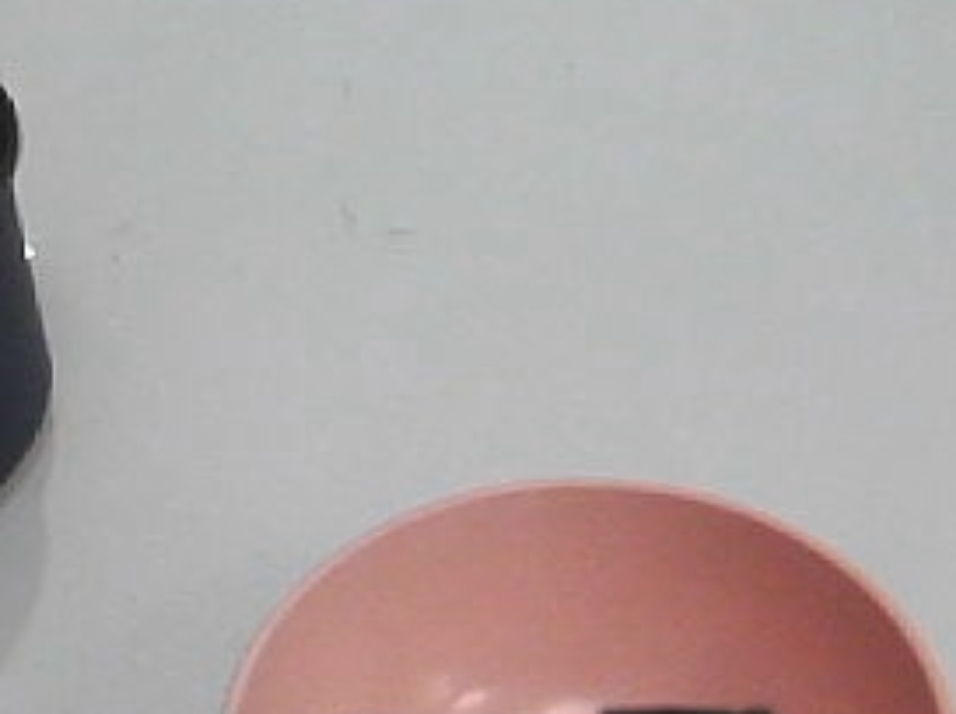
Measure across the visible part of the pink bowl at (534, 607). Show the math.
Physical size ≈ 13.4 cm
Edge pixels: (232, 686), (939, 683)
Size in the image = √((939 - 232)² + (686 - 683)²) = 707 px
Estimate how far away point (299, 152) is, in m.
0.606
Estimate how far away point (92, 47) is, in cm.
67.8
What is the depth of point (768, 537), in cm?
35.9
